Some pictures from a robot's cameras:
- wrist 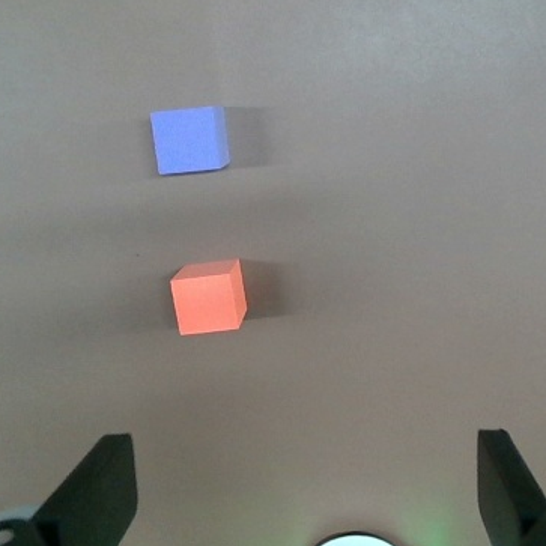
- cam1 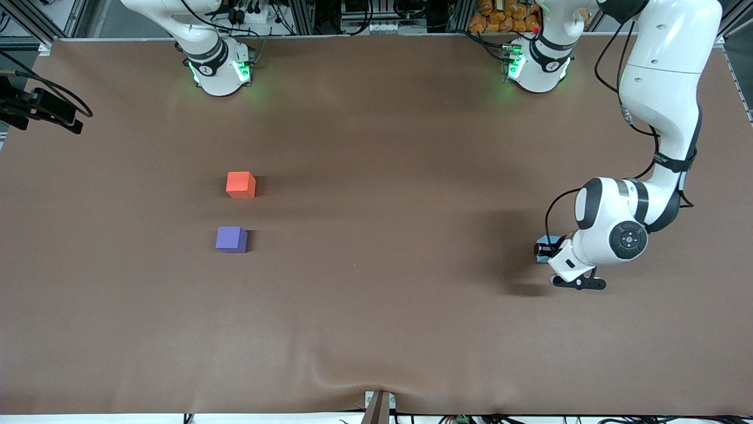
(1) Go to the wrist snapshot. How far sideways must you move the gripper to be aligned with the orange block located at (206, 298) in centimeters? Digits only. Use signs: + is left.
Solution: 12.5
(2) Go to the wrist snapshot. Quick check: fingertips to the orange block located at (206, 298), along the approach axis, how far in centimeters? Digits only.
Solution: 42.3
